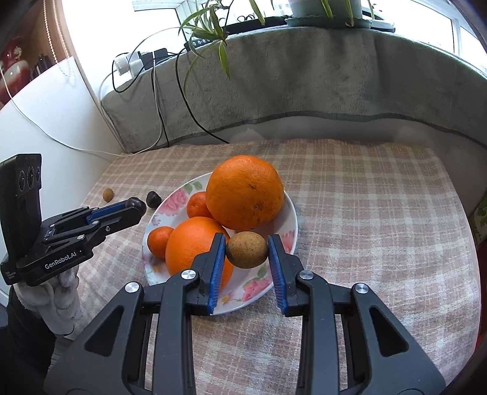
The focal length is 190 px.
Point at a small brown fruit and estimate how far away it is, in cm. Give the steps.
Position in the image: (247, 250)
Edge pixels: (247, 231), (247, 268)
Span in the image = 268 - 231 = 37 px
Physical span ~ 2.4 cm
Depth = focal length * physical span / span in the image = 190 * 2.4 / 37 = 12.3 cm
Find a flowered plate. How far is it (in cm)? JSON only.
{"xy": [247, 284], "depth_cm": 15.2}
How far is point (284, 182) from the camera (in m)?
0.255
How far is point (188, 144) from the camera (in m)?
0.412
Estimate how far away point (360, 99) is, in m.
0.205
